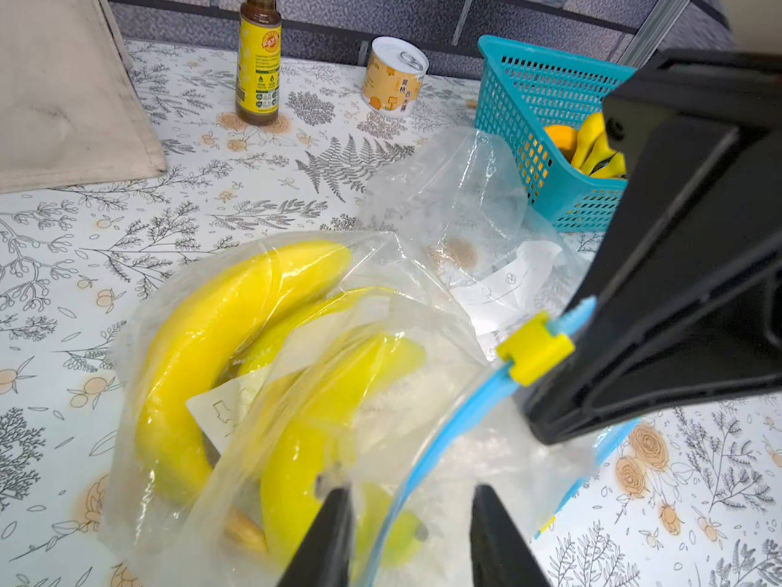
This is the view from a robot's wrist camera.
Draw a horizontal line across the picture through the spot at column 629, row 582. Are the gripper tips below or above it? above
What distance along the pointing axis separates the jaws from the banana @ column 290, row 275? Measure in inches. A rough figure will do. 6
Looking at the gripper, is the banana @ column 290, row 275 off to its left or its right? left
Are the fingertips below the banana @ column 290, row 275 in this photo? yes
